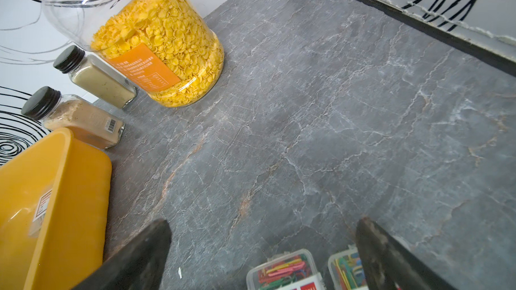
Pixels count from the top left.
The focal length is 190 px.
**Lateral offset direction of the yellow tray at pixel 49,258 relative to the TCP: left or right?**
left

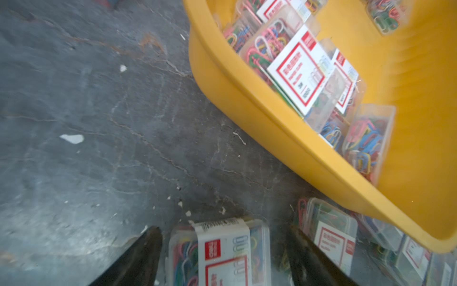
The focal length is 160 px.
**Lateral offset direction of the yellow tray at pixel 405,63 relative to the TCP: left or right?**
right

